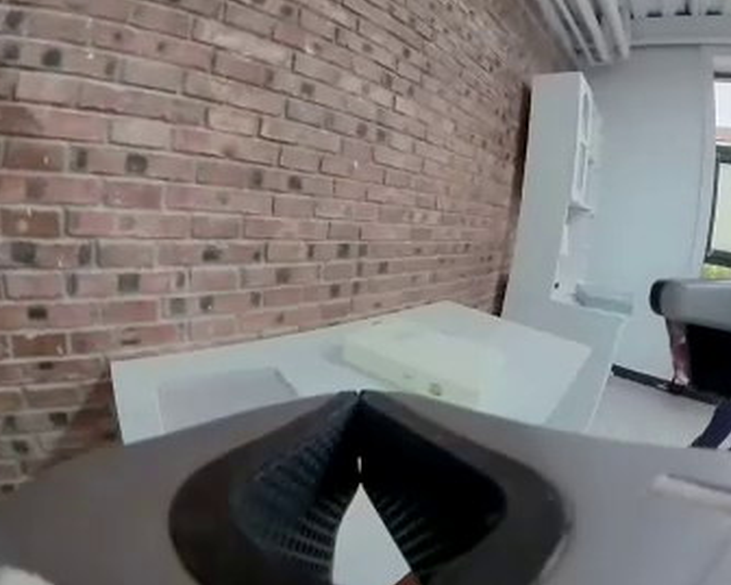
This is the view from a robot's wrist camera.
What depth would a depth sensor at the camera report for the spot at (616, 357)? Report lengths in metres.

roughly 2.370 metres

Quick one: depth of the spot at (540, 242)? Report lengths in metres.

roughly 1.558 metres

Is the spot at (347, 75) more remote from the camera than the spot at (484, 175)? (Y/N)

N

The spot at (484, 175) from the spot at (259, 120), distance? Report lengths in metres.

roughly 1.095 metres

